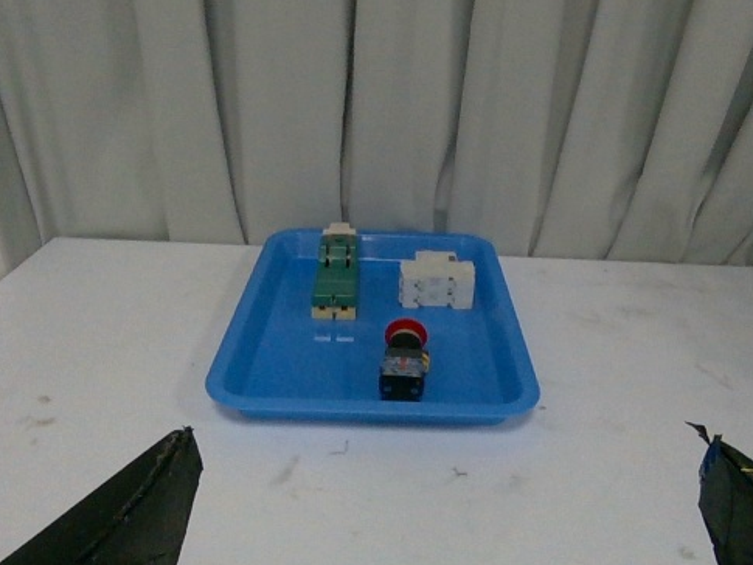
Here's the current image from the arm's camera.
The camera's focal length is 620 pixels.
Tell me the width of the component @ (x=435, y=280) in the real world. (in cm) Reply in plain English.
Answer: It measures about 7.4 centimeters.
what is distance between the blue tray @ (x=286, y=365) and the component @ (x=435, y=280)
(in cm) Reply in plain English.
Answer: That's roughly 17.6 centimeters.
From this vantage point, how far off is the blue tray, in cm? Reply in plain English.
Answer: Approximately 55.1 centimeters.
